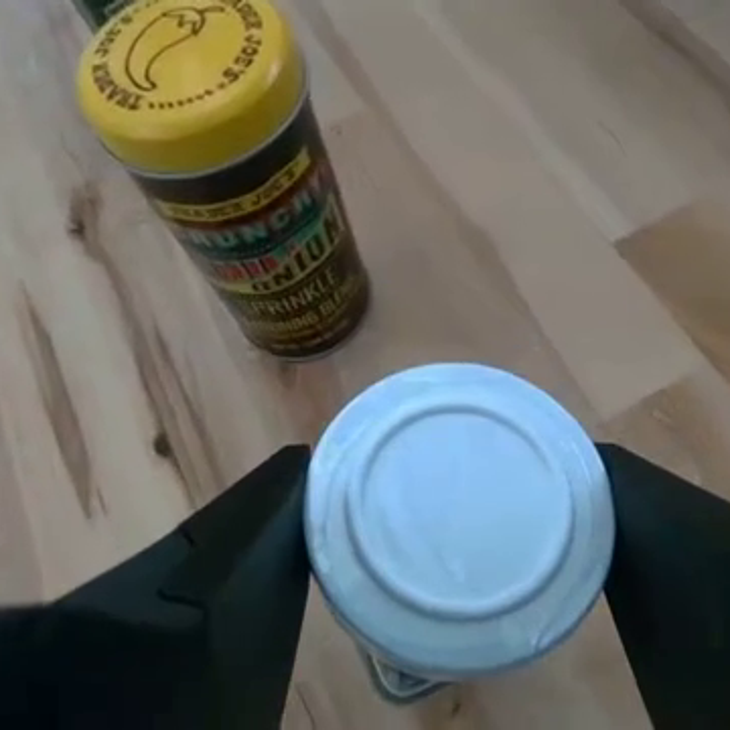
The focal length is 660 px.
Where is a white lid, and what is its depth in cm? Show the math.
Pixel: (461, 518)
Endpoints: (421, 368), (496, 669)
Size in pixels = sqrt((496 - 421)^2 + (669 - 368)^2) = 310 px
Actual size: about 4.4 cm
Depth = focal length * actual size / size in pixels = 660 * 4.4 / 310 = 9.4 cm
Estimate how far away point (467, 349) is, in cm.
22.5
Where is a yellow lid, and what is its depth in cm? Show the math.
Pixel: (189, 80)
Endpoints: (78, 87), (303, 87)
Size in pixels = 303 - 78 = 225 px
Actual size: about 4.8 cm
Depth = focal length * actual size / size in pixels = 660 * 4.8 / 225 = 14.1 cm
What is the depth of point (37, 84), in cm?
30.8
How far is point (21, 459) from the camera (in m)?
0.229
